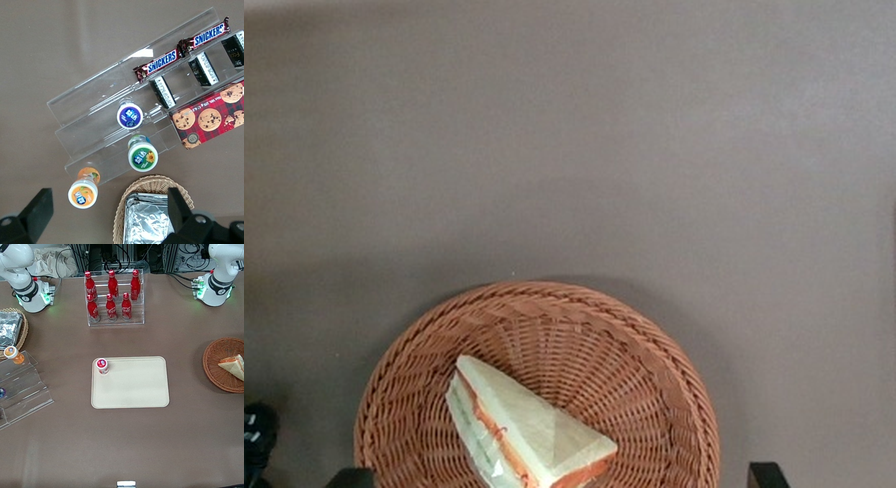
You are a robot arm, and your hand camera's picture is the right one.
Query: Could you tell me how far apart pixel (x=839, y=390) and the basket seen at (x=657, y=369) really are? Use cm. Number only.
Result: 16.5
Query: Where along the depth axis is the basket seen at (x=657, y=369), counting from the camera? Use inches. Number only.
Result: 20.3
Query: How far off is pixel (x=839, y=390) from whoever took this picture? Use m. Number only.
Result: 0.528
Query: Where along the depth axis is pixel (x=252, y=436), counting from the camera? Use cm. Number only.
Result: 56.1
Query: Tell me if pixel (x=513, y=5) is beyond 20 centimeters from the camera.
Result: Yes
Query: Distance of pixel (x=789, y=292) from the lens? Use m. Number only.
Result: 0.521
